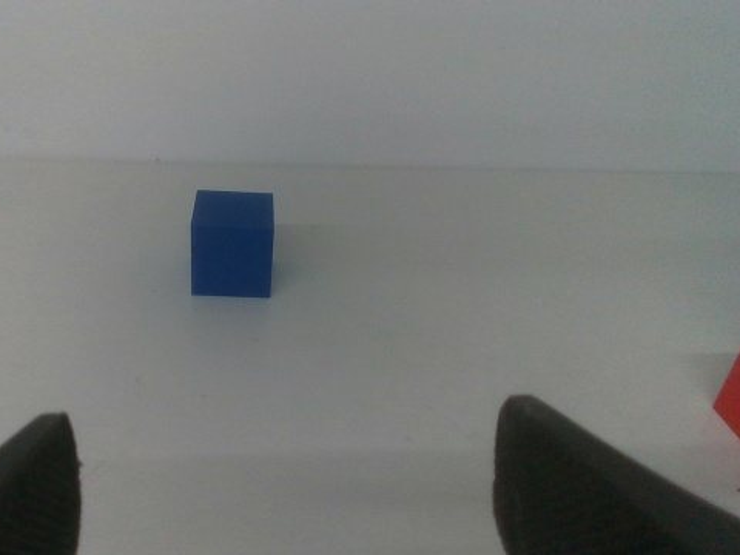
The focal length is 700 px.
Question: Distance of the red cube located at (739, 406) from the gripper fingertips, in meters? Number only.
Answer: 0.325

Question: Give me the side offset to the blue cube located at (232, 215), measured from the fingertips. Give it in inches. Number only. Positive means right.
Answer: -1.1

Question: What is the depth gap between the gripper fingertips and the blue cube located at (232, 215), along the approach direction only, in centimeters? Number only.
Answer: 30.9

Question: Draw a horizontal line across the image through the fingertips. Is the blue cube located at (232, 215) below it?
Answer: no

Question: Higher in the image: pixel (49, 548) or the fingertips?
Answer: the fingertips

